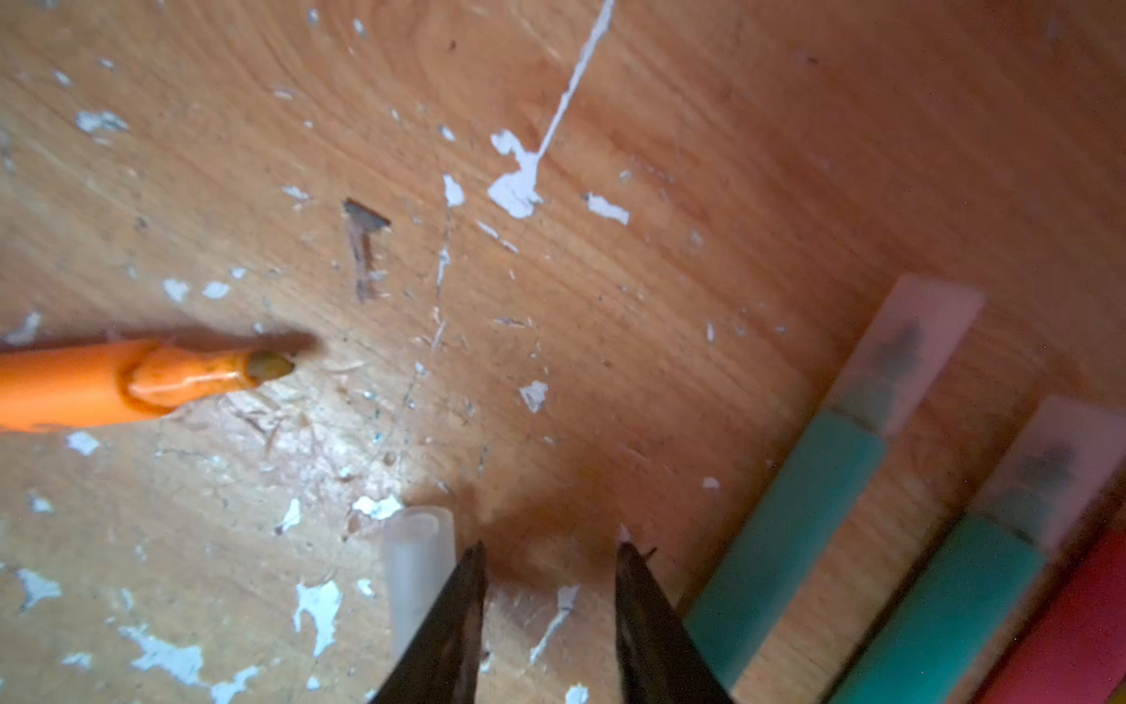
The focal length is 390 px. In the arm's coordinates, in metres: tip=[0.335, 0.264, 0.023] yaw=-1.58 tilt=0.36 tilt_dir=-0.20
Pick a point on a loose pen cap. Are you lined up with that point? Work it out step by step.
Loose pen cap: pixel (417, 567)
Spot straight below the gripper: (544, 551)
Gap right in the picture: about -0.030 m
Gap up in the picture: about 0.002 m
Picture right, in the arm's axes = (cos(yaw), sin(yaw)) = (cos(-1.58), sin(-1.58)) = (-0.009, -1.000)
Picture up, in the arm's axes = (-sin(yaw), cos(yaw)) = (1.000, -0.009)
Move = gap right * picture right + gap up * picture up = -0.030 * (-0.009, -1.000) + 0.002 * (1.000, -0.009) = (0.002, 0.030) m
Target = tip + move = (0.335, 0.264) + (0.002, 0.030) = (0.337, 0.294) m
Distance to move = sqrt(0.002^2 + 0.030^2) = 0.030 m
Lined up (within 0.02 m)? 0.030 >= 0.02, so no
